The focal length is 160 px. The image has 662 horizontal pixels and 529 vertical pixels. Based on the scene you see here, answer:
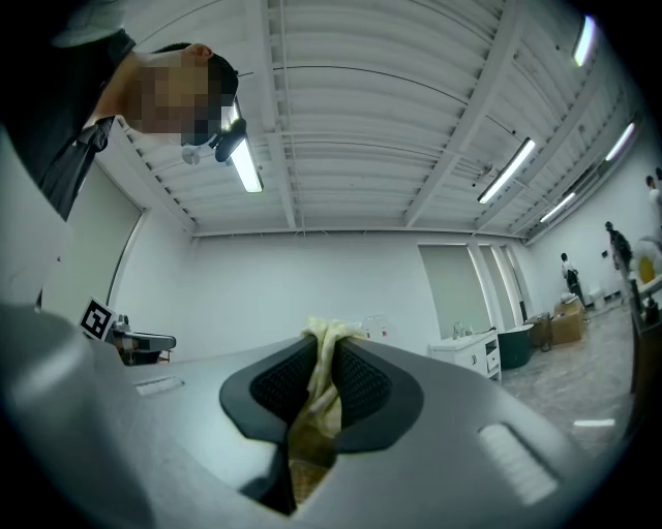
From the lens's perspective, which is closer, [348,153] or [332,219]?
[348,153]

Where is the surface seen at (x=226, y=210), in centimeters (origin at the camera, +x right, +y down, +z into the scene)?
(-163.0, -81.4, 210.2)

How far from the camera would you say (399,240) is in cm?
259.7

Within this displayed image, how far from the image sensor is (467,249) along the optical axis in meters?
2.78

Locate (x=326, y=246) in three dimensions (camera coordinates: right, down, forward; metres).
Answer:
(-0.079, -0.259, 2.469)

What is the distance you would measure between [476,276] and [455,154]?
252.5cm

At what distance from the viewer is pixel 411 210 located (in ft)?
7.43

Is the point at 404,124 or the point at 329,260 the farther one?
the point at 329,260

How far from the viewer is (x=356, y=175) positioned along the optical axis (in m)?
1.77

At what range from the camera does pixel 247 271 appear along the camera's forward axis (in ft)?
7.31

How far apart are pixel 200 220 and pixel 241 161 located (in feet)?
6.07

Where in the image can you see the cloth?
(325, 346)

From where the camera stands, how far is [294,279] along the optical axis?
221.0 centimetres

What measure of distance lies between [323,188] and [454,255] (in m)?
2.80

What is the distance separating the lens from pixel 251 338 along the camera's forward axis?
1825mm

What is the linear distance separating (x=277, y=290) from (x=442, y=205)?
2.97m

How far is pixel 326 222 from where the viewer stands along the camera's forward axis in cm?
243.0

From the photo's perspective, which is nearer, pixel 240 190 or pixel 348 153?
pixel 348 153
